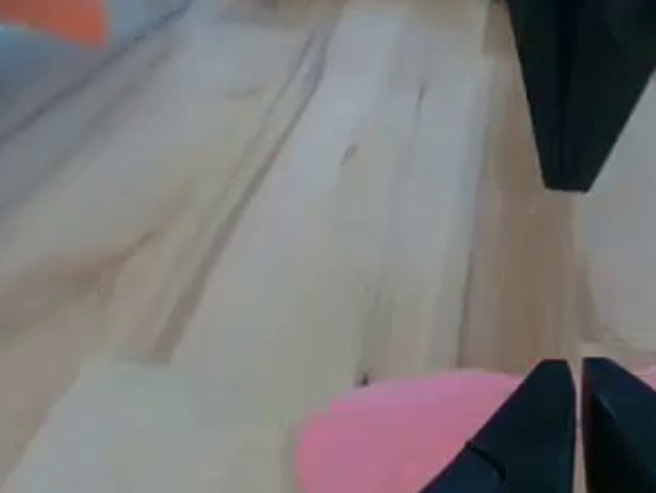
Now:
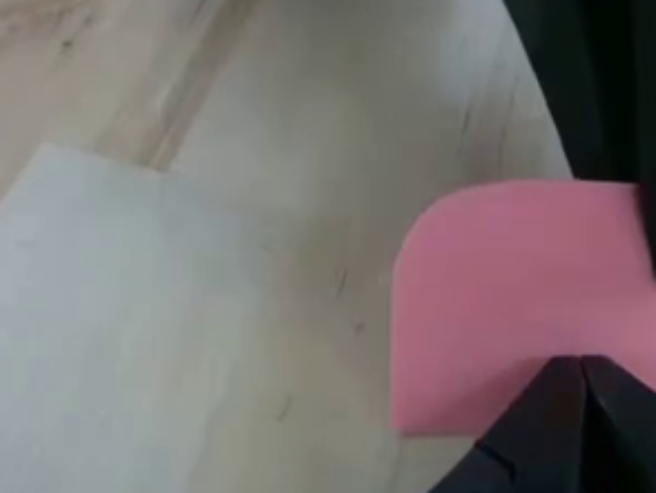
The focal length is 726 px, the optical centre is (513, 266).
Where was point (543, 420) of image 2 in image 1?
on the gripper
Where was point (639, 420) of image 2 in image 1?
on the gripper
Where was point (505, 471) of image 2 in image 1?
on the gripper
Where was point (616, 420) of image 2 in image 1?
on the gripper
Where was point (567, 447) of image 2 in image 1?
on the gripper
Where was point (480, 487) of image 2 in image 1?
on the gripper
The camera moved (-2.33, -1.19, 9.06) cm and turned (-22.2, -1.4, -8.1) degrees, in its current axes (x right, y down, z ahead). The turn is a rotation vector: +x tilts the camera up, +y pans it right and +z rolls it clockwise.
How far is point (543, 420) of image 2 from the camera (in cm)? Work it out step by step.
Same point in image 1: it moves with the camera, so can't triangulate
Estimated depth ≈ 8.1 cm
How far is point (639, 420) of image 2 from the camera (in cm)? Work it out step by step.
Same point in image 1: it moves with the camera, so can't triangulate
Estimated depth ≈ 8.1 cm
